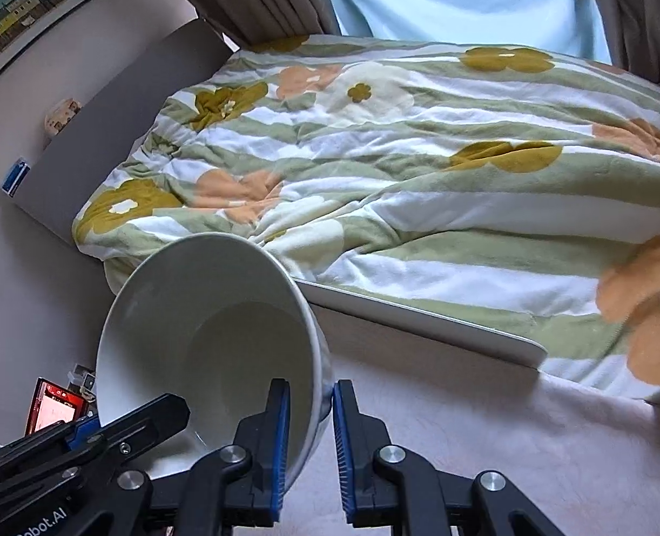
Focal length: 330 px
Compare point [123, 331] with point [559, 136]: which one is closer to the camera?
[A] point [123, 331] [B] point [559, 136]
[A]
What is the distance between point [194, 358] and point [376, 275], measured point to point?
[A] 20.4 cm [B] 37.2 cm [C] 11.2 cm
[B]
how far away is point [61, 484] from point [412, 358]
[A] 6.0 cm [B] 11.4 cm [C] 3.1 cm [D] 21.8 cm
[D]
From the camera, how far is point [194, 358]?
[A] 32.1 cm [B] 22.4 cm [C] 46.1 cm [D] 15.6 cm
[D]
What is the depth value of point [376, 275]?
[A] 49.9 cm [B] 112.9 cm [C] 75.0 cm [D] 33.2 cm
[A]
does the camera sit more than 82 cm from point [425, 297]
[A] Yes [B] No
[B]
